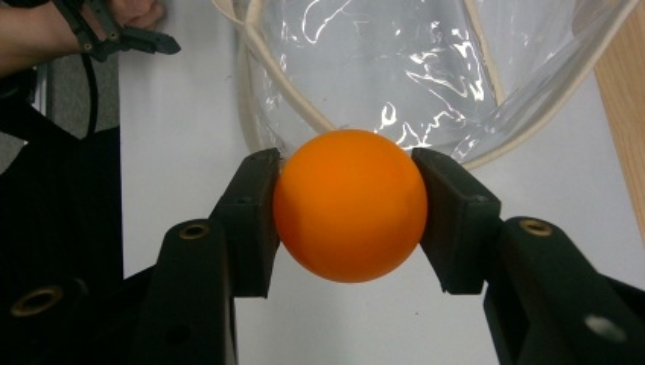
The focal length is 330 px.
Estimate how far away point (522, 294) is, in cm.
6.1
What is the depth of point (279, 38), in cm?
36.1
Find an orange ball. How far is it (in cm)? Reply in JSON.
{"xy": [350, 215], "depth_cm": 8.5}
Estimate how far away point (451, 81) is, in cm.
32.9
